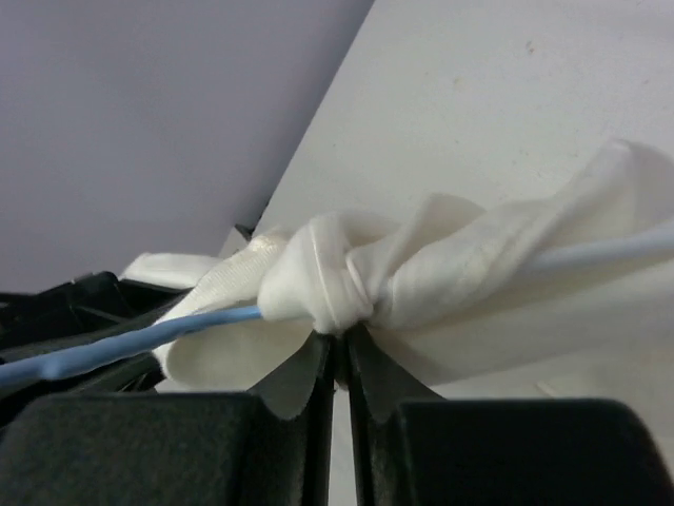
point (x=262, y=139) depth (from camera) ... 29.5 in.
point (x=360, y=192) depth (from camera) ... 25.0 in.
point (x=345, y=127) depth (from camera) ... 26.6 in.
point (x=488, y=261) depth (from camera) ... 5.3 in.
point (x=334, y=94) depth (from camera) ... 27.8 in.
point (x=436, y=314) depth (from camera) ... 5.5 in.
